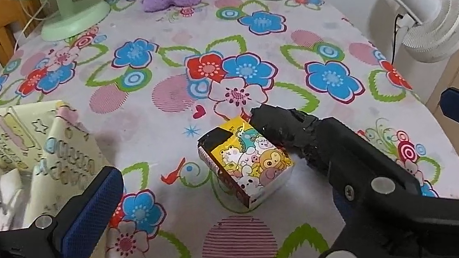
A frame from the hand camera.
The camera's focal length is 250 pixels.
How broad is the cartoon tissue pack at (x=254, y=168), in centimetres? No need to be exact. Format: JSON
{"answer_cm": 5}

Tell me the distance from the camera to the cartoon tissue pack at (x=254, y=168). Use centimetres. No need to be exact. Format: JSON
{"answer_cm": 20}

